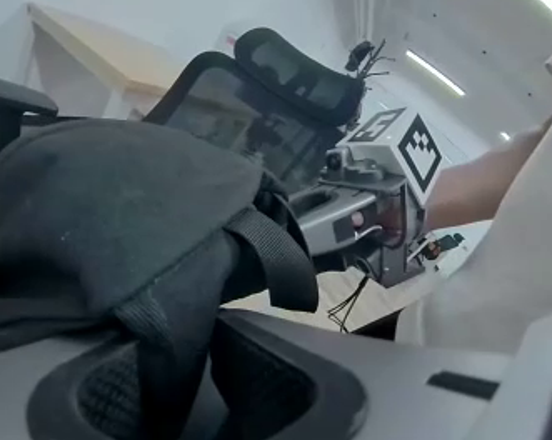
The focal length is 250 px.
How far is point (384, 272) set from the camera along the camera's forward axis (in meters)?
0.25

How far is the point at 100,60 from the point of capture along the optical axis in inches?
19.05

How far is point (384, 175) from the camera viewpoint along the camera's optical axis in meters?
0.23

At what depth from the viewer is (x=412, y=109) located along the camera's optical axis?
0.730 feet

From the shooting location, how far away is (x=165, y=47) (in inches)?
58.15

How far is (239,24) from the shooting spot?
1947mm

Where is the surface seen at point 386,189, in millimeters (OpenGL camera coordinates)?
(90, 23, -211)

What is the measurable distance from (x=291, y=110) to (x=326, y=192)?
40.4 cm

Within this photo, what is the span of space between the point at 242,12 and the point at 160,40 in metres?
0.94

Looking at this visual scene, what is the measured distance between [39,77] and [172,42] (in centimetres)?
104.0

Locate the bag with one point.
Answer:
[105,210]

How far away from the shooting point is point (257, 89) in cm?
58.5

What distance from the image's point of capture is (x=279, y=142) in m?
0.57

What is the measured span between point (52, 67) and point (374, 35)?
215.86 inches

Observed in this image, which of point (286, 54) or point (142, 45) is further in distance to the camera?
point (142, 45)

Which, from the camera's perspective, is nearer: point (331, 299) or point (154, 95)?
point (154, 95)

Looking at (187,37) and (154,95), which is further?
(187,37)

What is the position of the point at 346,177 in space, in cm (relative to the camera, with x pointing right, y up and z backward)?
(6.9, 4.0, -25.2)
